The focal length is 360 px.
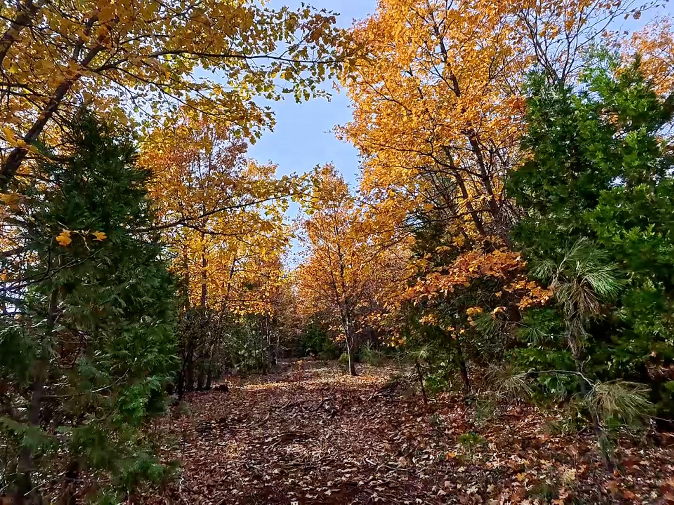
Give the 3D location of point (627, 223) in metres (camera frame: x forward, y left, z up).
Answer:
(4.51, -3.33, 0.34)

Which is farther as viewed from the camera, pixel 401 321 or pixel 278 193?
pixel 401 321

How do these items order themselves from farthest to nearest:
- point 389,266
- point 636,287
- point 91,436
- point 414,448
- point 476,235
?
point 389,266 → point 476,235 → point 414,448 → point 636,287 → point 91,436

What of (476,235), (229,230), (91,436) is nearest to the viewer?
(91,436)

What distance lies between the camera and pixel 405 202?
24.2 feet

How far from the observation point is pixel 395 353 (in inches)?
408

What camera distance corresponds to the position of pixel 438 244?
816 centimetres

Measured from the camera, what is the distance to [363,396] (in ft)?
34.3

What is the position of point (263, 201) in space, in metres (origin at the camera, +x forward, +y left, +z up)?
(4.89, 1.04, 0.72)

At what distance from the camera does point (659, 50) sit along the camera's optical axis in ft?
41.6

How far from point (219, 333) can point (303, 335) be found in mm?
18158

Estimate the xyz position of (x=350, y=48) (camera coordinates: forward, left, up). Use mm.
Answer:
(4113, -132, 2328)

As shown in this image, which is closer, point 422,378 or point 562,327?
point 562,327

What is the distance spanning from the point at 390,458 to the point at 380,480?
0.77 m

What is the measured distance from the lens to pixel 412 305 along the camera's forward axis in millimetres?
8306

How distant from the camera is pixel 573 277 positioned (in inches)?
170

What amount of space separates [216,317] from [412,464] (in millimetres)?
9505

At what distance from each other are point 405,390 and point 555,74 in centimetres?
756

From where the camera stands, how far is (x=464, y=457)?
553 cm

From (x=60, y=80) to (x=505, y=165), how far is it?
23.1ft

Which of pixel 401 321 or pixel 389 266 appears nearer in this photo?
pixel 401 321

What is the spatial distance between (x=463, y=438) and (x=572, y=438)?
4.78 feet

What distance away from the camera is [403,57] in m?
6.87
